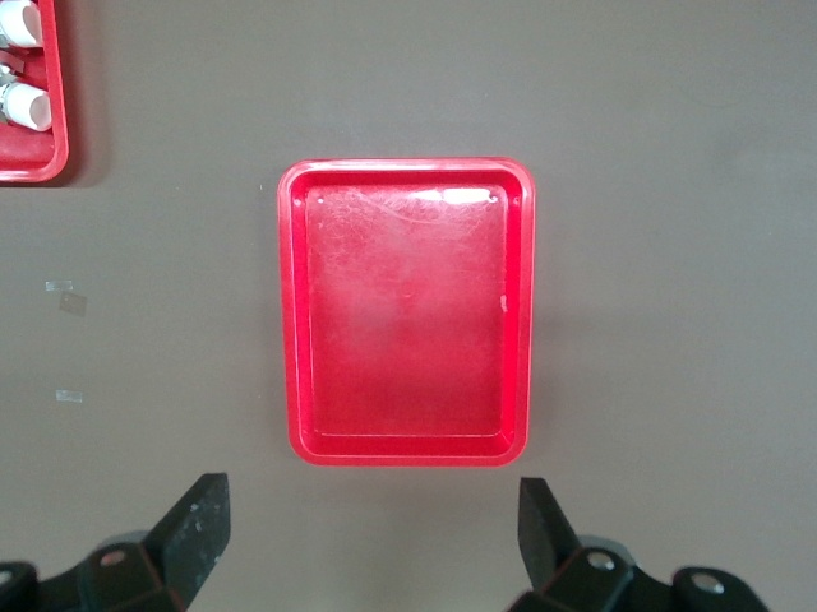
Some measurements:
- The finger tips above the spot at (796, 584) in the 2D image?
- yes
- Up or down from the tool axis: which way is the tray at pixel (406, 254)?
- up
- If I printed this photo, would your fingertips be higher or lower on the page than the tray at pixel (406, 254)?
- lower
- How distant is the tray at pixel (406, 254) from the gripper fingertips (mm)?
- 400mm
